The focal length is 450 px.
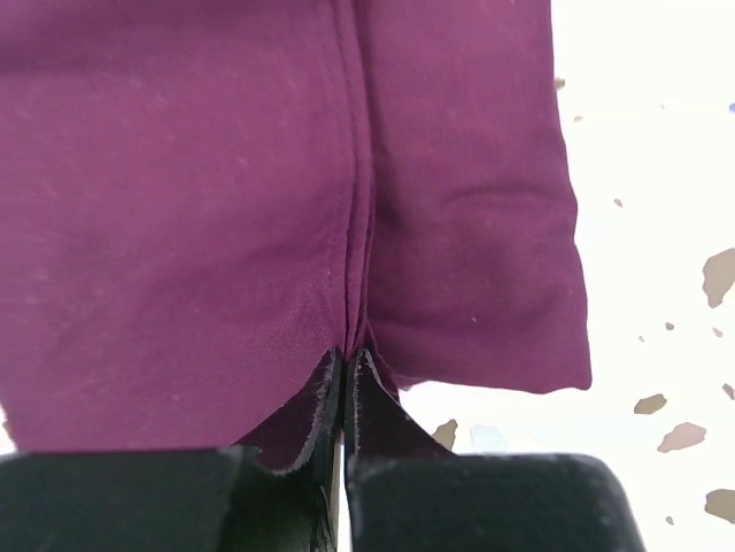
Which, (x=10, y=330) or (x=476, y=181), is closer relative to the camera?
(x=476, y=181)

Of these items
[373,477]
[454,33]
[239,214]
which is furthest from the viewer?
[239,214]

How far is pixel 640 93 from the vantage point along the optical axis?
6.63 inches

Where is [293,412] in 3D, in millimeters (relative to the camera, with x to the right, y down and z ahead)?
(-17, 27, 91)

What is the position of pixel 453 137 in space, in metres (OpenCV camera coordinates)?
(0.026, -0.048, 0.151)

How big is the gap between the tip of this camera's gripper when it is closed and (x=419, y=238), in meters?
0.048

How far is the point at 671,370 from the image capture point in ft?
0.606

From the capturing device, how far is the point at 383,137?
15.7cm

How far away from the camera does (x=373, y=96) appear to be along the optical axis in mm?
154

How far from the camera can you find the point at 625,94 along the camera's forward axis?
169 mm

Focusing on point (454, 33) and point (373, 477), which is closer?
point (373, 477)

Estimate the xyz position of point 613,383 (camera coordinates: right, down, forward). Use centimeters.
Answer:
(10.1, 4.4, 18.8)

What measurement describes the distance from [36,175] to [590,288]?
0.724ft

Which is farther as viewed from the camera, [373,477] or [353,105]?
[353,105]

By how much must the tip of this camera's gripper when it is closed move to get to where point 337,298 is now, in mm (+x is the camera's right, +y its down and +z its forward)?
(-6, -17, 19)

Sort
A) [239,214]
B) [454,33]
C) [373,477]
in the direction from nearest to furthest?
1. [373,477]
2. [454,33]
3. [239,214]

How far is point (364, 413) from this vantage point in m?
0.090

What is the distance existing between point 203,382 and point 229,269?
4.9 centimetres

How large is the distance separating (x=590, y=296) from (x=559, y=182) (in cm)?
5.5

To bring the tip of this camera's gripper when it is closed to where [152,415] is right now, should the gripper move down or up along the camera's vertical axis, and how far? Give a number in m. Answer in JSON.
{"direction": "down", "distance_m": 0.033}

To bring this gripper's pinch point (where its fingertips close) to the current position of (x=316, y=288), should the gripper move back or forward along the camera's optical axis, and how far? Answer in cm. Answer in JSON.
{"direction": "forward", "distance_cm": 2.3}

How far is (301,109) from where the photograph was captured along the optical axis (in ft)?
0.517

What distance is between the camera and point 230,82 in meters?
0.156

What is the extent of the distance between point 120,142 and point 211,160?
1.37 inches

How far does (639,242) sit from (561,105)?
6.2cm

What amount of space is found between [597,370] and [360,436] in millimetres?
146

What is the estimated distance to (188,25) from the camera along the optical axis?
0.149 meters
